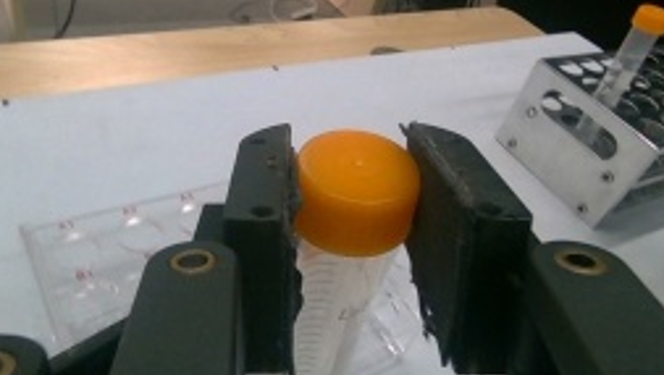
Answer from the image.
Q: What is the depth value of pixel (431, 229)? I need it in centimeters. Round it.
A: 10
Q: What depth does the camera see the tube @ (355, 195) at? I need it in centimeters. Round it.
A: 10
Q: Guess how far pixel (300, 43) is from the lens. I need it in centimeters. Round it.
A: 53
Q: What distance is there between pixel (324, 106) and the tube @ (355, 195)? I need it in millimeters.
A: 337
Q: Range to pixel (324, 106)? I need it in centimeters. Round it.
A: 43
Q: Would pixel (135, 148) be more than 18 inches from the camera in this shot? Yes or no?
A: no
